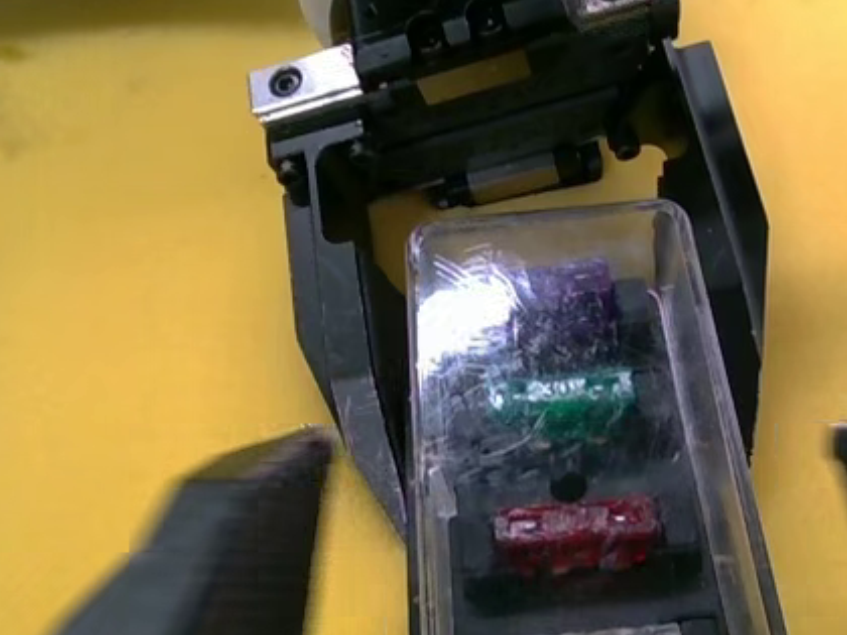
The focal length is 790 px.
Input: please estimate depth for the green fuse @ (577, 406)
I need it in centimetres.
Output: 12.2 centimetres
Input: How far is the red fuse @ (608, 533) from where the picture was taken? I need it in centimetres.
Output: 11.0 centimetres
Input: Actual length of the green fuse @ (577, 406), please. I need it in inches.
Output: 0.9 inches
